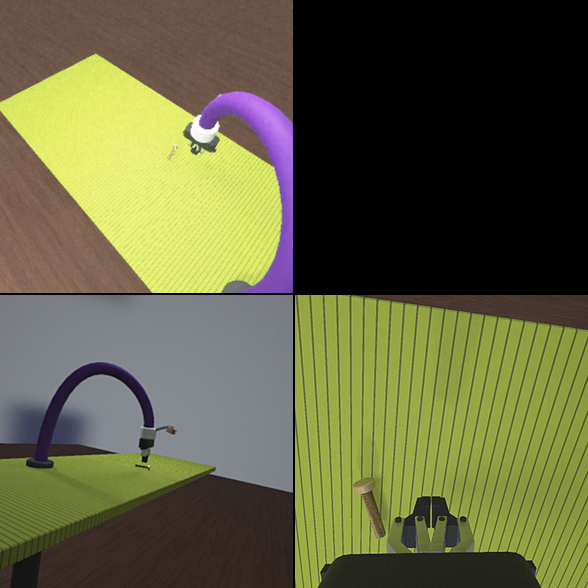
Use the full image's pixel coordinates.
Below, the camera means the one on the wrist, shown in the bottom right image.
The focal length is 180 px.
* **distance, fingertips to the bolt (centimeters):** 7.5
